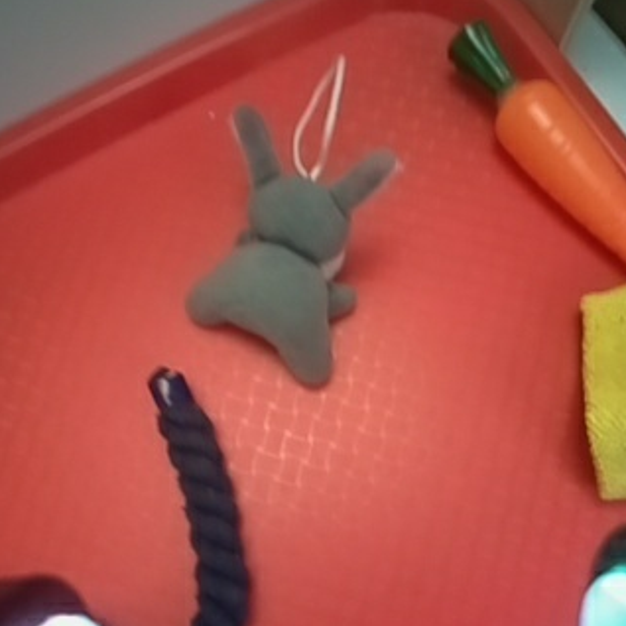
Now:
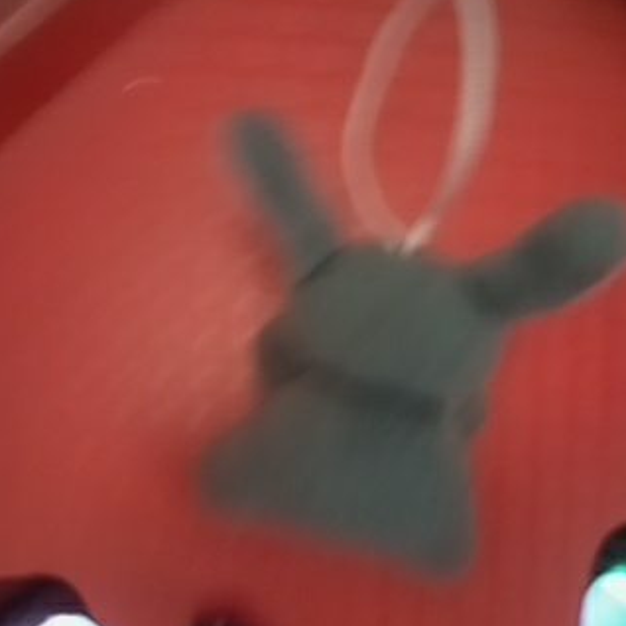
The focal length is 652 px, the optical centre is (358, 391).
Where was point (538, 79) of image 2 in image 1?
[423, 147]
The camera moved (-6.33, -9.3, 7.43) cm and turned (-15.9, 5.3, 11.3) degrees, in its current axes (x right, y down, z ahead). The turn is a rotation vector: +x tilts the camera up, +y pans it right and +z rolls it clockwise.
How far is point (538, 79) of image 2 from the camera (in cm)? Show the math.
In image 1: (423, 147)
Lens distortion: too large to triangulate
Estimated depth ~ 14.6 cm
